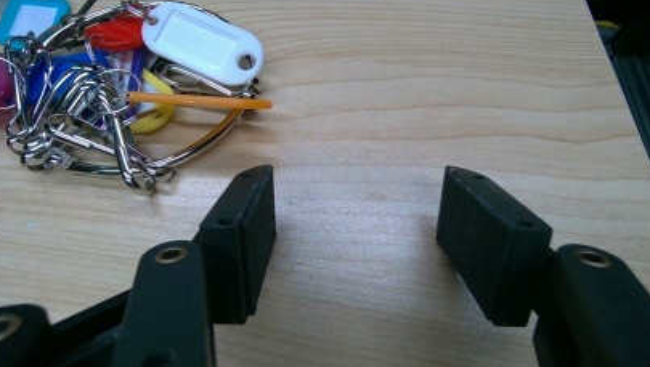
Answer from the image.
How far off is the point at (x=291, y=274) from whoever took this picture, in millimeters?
about 106 millimetres
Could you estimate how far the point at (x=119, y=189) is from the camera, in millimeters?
about 119 millimetres
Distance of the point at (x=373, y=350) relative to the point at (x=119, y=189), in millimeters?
about 97 millimetres
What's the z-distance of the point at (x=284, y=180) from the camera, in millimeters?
about 121 millimetres
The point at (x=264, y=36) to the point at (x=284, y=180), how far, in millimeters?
about 75 millimetres
